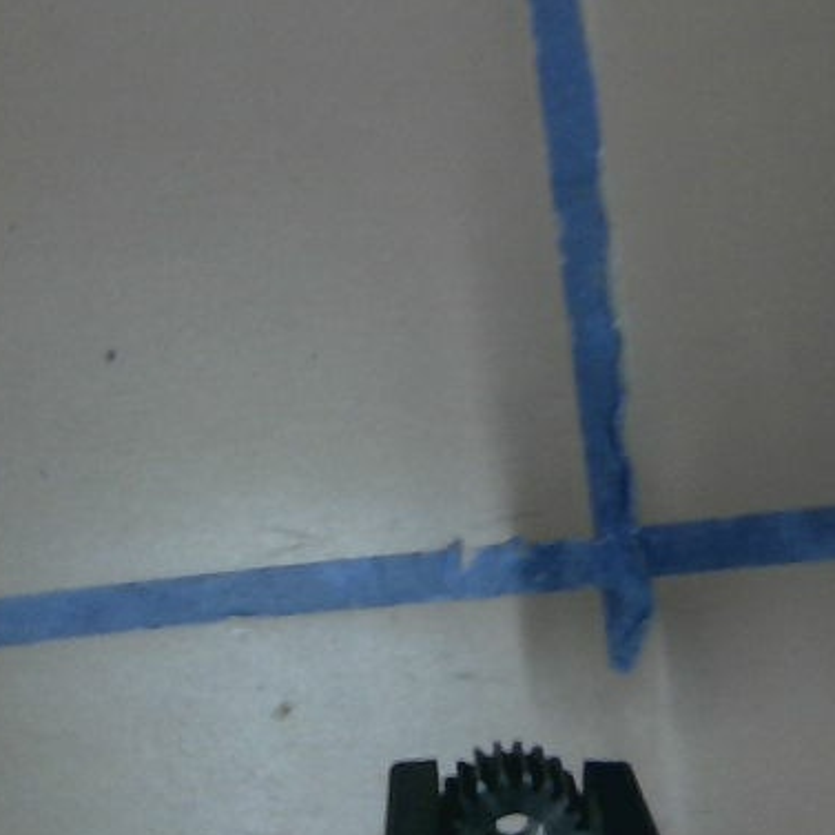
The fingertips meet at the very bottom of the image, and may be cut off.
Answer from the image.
* **the bearing gear distance (gripper tips):** 1.5 cm
